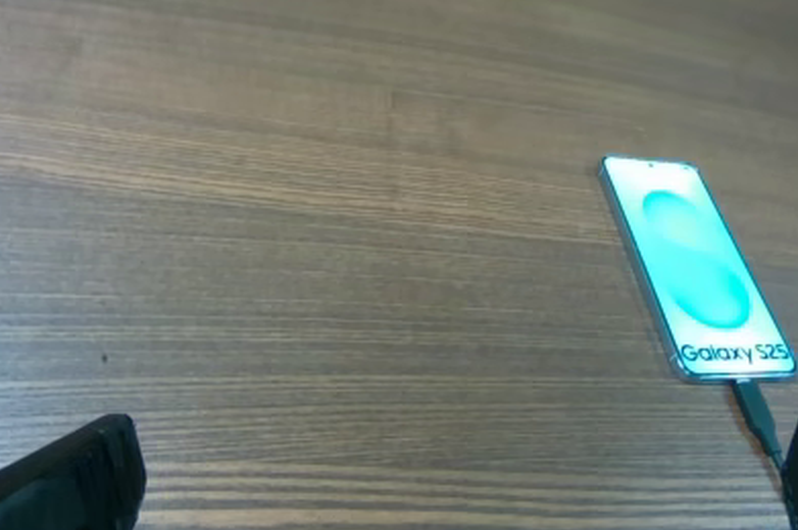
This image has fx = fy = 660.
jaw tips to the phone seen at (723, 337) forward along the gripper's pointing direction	0.20m
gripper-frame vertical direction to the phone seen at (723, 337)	down
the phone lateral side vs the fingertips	right
